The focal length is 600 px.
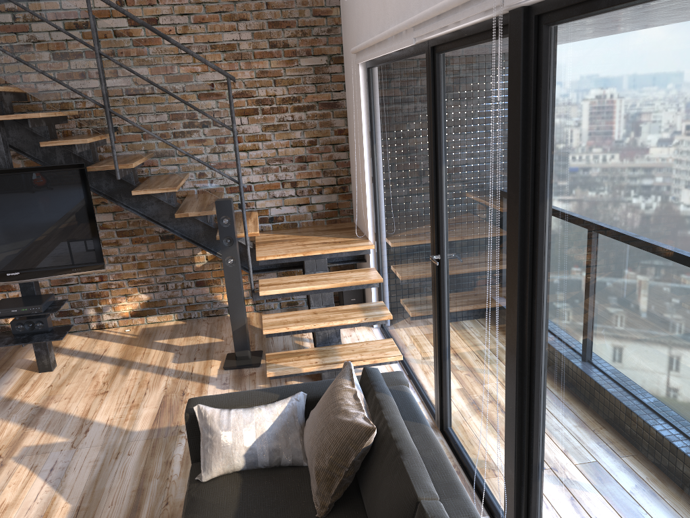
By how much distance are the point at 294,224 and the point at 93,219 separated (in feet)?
5.70

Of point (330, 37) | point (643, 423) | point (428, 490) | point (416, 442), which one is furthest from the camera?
point (330, 37)

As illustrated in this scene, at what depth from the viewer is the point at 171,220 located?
15.2ft

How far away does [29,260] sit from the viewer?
13.4 ft

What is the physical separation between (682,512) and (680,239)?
63 centimetres

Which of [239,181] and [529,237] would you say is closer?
[529,237]

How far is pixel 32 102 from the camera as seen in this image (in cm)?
468

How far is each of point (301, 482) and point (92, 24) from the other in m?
3.04

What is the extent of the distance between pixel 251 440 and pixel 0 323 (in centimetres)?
371

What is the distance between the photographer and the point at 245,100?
16.1ft

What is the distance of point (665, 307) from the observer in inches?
53.9

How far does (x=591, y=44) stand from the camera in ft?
5.08

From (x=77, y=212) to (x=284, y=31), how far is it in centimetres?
217

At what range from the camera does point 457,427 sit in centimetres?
311

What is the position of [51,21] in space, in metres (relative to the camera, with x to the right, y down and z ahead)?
(-1.82, -1.52, 3.70)

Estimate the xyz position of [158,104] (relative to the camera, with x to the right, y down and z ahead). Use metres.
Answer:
(-1.23, -1.07, 3.92)

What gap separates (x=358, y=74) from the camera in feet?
14.3

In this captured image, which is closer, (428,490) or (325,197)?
(428,490)

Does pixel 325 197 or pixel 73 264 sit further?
pixel 325 197

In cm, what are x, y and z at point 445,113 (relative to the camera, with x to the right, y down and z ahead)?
(46, -72, 278)

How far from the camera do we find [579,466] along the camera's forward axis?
1852 millimetres

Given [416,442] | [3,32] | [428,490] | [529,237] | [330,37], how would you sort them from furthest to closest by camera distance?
[330,37] → [3,32] → [416,442] → [529,237] → [428,490]

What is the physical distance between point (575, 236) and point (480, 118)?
0.81 m
